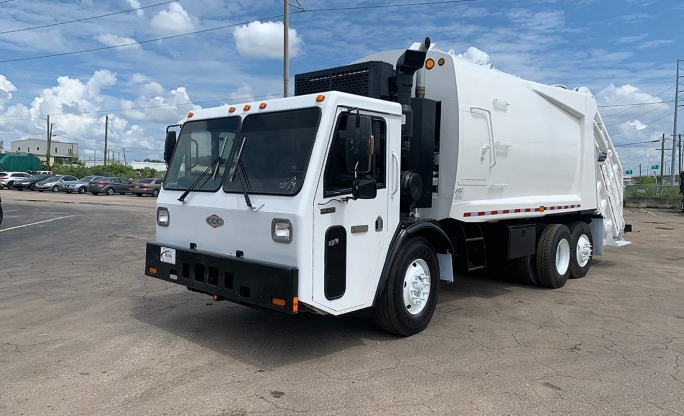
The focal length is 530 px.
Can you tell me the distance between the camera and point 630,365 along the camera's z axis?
16.5ft

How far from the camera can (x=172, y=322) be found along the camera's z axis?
6176 mm

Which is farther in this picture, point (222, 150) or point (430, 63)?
point (430, 63)

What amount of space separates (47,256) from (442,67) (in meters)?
9.00

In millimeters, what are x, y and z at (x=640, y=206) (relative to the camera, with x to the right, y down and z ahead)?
(20644, -100, 36344)

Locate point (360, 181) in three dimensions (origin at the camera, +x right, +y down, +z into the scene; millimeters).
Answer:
(167, -246, 4820)

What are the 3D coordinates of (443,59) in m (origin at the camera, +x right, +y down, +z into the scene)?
(1.20, -1.75, 6.21)

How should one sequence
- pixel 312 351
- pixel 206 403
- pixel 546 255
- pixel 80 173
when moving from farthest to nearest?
pixel 80 173, pixel 546 255, pixel 312 351, pixel 206 403

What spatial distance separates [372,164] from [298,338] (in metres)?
2.03

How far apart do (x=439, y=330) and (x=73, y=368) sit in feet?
12.3

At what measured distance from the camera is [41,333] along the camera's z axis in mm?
5684

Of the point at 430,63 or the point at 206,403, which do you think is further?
the point at 430,63

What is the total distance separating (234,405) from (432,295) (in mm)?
2760

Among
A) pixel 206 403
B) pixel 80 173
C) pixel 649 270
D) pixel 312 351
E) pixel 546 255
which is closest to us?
pixel 206 403

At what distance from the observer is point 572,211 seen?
896 centimetres

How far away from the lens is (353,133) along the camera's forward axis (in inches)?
179

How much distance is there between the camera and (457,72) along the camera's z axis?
6148 mm

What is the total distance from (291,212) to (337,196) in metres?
0.48

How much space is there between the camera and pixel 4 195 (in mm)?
35812

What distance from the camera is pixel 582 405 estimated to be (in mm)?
4109

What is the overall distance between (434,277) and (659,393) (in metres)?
2.39

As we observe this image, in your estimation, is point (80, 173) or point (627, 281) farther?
point (80, 173)

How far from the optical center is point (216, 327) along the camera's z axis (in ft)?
19.6
